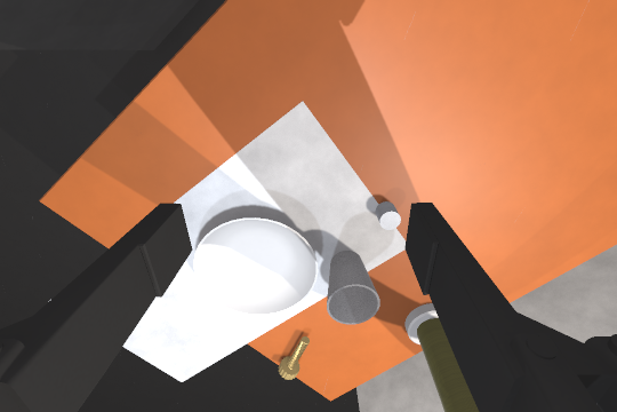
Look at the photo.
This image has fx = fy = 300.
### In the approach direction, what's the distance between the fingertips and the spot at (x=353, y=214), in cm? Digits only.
30

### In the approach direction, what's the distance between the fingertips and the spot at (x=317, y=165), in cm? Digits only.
30

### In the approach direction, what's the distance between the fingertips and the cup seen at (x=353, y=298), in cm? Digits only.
25

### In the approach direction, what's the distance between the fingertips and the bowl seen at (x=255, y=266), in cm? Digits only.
29

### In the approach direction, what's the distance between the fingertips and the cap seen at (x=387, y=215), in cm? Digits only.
27

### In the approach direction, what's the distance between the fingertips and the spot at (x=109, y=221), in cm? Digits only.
29

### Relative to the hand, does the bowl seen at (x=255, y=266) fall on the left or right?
left

